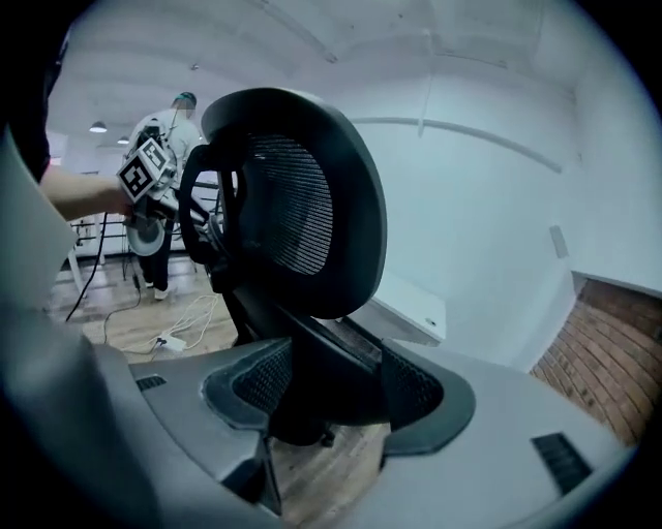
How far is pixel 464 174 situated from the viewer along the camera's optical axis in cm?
89.2

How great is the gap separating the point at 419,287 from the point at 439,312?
13.83 inches

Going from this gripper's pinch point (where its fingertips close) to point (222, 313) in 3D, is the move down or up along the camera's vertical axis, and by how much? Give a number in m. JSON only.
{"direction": "down", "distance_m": 0.424}

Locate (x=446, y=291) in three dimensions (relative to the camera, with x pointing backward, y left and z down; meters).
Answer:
(-1.065, -0.902, 0.240)

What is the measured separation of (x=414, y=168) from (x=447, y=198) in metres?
0.383

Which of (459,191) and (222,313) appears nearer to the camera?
(459,191)

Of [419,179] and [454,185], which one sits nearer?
[454,185]

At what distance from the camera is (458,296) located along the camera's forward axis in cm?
100.5

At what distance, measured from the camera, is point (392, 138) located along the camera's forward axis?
1.199 meters

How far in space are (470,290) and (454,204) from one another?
0.676 meters

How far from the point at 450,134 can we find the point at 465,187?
49.5 cm

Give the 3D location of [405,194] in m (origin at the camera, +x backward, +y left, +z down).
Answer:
(-1.205, -0.629, -0.575)

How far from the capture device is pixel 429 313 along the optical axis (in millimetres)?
806

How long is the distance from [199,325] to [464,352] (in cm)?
221.3

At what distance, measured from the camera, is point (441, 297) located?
3.574ft

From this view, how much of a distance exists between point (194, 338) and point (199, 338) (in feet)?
0.107

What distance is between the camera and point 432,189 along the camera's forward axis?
1065 mm

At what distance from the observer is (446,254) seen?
1054 millimetres

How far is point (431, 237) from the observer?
3.653 ft

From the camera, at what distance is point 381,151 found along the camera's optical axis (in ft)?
4.220

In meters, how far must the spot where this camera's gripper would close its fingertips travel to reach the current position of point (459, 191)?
1.418

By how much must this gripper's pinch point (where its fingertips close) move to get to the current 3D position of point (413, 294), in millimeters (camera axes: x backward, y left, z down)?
(-889, -565, 178)

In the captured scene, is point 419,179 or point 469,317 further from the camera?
point 419,179

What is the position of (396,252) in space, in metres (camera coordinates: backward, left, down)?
(-1.300, -0.559, -0.080)

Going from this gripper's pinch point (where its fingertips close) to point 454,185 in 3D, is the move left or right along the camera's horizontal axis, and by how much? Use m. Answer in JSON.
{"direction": "right", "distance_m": 0.955}
